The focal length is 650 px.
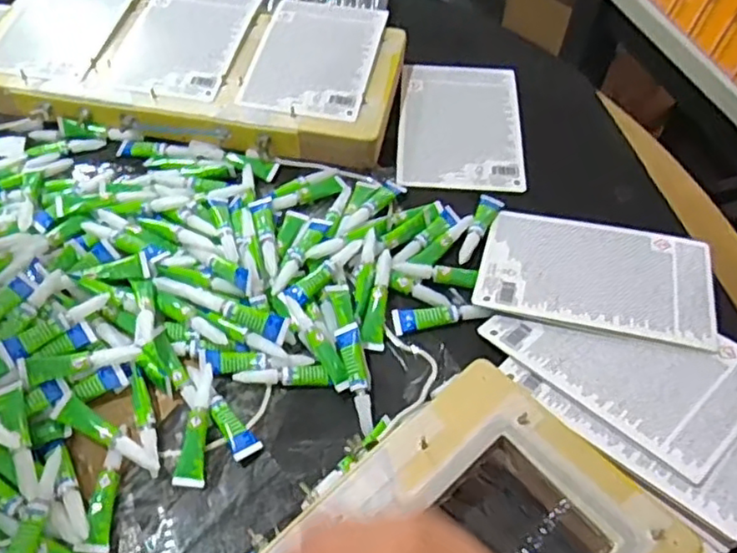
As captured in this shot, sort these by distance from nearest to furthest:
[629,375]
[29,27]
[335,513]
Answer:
[335,513]
[629,375]
[29,27]

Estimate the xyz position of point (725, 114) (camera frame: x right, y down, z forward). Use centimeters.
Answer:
(36.0, -16.3, 68.0)

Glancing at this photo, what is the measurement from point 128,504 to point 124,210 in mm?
234

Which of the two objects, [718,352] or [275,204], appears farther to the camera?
[275,204]

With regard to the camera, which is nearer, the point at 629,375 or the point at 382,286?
the point at 629,375

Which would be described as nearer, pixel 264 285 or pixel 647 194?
pixel 264 285

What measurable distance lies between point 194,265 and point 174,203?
6.5 cm

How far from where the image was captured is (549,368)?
1.523ft

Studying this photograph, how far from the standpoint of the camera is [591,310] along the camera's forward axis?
0.49 metres

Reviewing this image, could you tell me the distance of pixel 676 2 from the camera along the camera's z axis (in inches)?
28.44

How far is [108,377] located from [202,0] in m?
0.43

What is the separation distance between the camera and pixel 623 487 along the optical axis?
1.314 feet

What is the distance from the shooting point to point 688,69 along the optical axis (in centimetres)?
71.5

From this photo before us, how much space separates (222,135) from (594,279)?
1.132 ft

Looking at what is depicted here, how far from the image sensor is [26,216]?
1.711 feet

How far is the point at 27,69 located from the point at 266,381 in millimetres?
407

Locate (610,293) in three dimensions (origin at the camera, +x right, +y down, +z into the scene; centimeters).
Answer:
(18.0, 1.3, 49.7)

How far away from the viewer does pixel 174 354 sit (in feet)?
1.52

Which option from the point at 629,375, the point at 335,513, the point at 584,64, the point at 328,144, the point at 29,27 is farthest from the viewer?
the point at 584,64

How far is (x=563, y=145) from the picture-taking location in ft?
2.01

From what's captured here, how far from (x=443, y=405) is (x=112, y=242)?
0.946ft

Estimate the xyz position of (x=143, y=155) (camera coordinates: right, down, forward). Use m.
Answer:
(-0.211, -0.113, 0.594)

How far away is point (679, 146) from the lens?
0.78 meters
